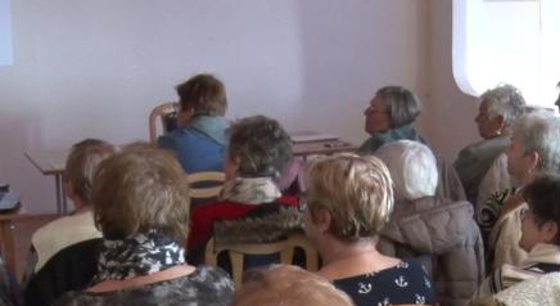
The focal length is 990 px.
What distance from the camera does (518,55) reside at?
7.20 metres

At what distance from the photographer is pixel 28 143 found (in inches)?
261

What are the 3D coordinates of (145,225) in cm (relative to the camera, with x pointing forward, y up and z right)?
(221, -16, -30)

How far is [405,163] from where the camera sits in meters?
3.06

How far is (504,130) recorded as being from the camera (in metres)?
4.57

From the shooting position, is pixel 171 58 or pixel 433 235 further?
pixel 171 58

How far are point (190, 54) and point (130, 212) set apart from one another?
15.7 ft

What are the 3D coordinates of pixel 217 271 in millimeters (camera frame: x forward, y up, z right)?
(2166, -260, -136)

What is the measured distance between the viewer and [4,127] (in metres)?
6.56

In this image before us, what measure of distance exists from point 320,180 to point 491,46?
4.92 m

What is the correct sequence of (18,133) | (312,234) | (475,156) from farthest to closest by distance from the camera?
(18,133) → (475,156) → (312,234)

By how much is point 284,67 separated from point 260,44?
0.25 meters

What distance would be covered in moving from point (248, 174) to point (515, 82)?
4.34 meters

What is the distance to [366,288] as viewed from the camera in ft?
7.80

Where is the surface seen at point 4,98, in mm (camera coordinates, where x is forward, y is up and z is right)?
(6534, 357, -1806)

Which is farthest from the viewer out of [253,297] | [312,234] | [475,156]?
[475,156]

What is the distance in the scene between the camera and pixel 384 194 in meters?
2.51

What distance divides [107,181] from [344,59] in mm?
5174

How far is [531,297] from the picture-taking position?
217 cm

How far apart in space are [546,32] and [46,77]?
3521 mm

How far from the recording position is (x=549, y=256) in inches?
92.7

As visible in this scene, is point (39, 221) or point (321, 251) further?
point (39, 221)

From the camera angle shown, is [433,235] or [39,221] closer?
[433,235]
